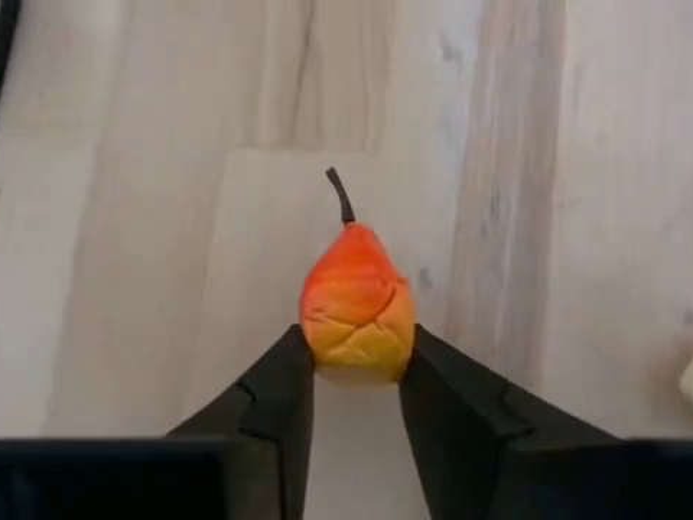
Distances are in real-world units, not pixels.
Query: Straight-line distance, the spot at column 425, row 243 to the spot at column 10, row 337?
Result: ~13.6 centimetres
Query: Compare the depth of the spot at column 400, row 473 and the spot at column 243, row 413. Which is farther?
Result: The spot at column 400, row 473 sits farther back.
Query: For the log: distance between the spot at column 262, row 72 and the spot at column 165, row 32?
Result: Just about 4.0 centimetres.
Query: i need the depth for the spot at column 425, row 243
Result: The spot at column 425, row 243 sits about 13.1 centimetres away.
Query: Can you estimate how far the spot at column 416, row 91 is from the spot at column 400, row 473?
Result: Somewhere around 10.5 centimetres.
Query: How much distance separates the camera from the spot at column 165, row 32?
Result: About 15.4 centimetres from the camera.
